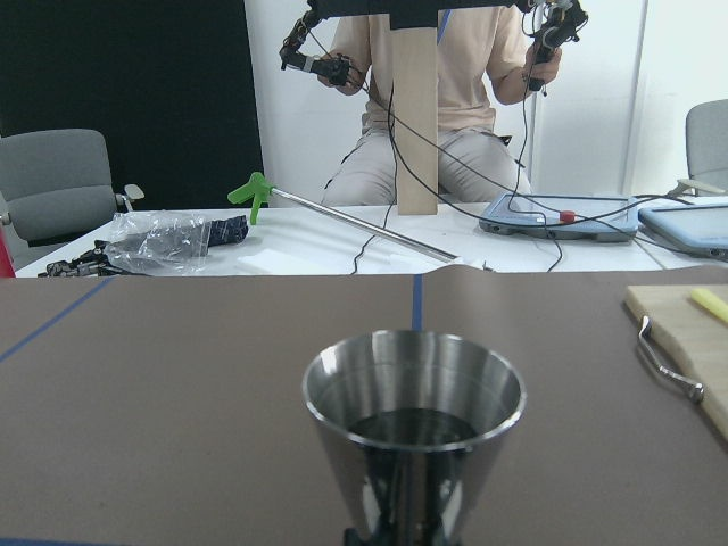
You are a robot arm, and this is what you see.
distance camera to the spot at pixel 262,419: 40.5 centimeters
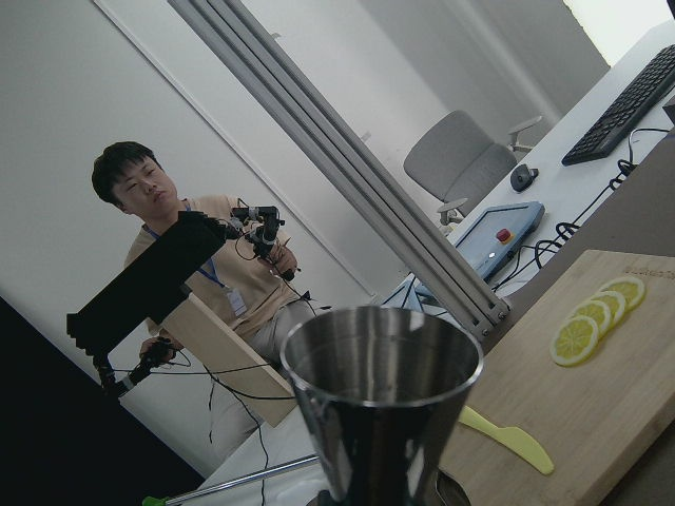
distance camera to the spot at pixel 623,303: 50.1 centimeters
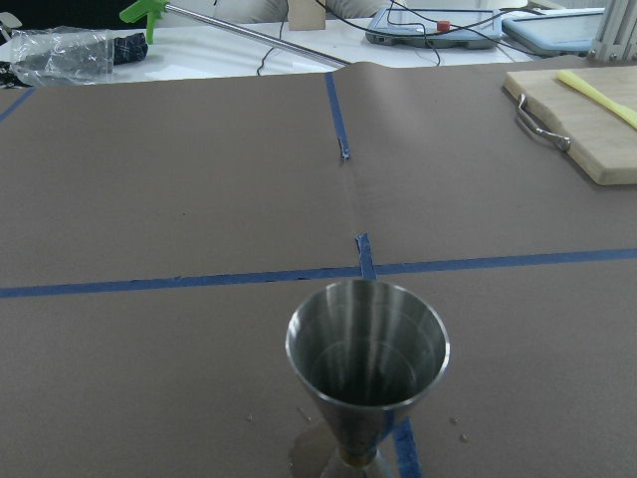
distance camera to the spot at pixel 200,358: 27.4 centimeters
